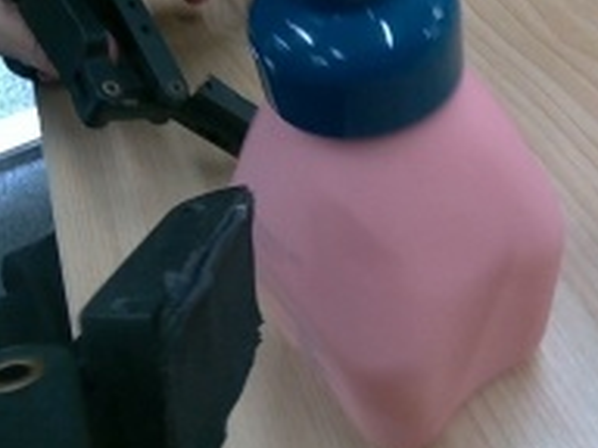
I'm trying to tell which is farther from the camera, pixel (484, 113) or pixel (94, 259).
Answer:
pixel (94, 259)
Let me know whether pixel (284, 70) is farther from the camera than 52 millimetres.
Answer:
yep
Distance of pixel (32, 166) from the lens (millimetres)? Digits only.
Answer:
1261
